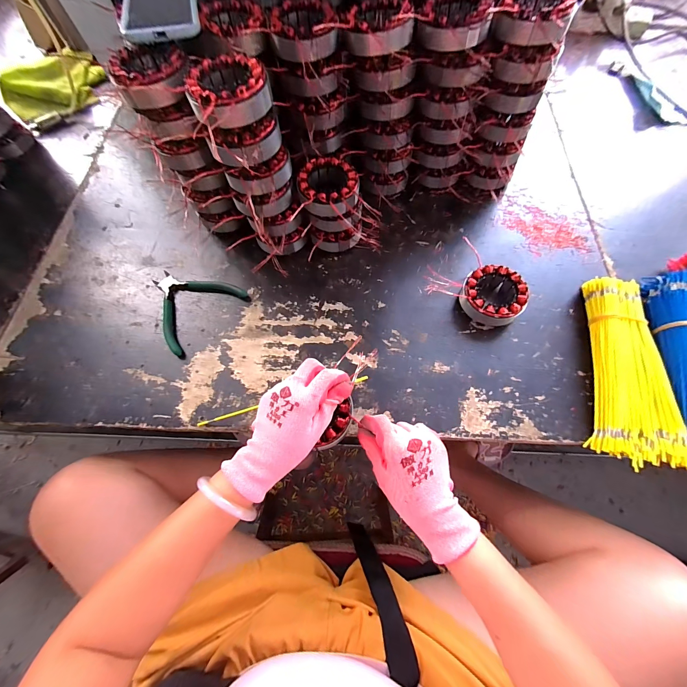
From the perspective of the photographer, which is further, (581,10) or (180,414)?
(581,10)

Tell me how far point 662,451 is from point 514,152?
461 millimetres

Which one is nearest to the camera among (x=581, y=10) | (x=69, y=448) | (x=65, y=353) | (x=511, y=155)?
(x=65, y=353)

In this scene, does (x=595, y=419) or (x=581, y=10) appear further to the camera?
(x=581, y=10)

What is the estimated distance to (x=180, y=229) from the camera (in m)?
0.52

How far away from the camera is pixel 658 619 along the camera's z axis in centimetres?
32.5

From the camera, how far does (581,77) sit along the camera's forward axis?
0.66 meters

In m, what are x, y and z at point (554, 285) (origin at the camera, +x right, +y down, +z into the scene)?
(0.327, -0.090, 0.460)

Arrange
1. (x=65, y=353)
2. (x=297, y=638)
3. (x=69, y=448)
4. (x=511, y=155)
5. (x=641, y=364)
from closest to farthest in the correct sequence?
(x=297, y=638), (x=641, y=364), (x=65, y=353), (x=511, y=155), (x=69, y=448)

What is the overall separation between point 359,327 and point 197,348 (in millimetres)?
241

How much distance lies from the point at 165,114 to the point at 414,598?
0.69 m

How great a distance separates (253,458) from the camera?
300 millimetres

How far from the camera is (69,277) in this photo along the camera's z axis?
48.8 centimetres

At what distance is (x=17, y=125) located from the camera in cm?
57.8

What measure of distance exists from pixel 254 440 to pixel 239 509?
65 mm

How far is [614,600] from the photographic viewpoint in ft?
1.14

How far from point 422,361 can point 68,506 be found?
1.661 ft

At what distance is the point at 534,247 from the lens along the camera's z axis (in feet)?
1.60

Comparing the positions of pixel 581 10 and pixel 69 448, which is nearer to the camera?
pixel 581 10

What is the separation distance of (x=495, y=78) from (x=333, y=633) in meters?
0.72

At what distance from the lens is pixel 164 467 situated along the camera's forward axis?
0.47 meters

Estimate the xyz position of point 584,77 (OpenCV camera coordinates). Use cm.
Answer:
(53.9, -59.5, 66.5)

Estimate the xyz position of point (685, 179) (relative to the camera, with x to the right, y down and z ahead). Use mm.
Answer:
(616, -296, 536)
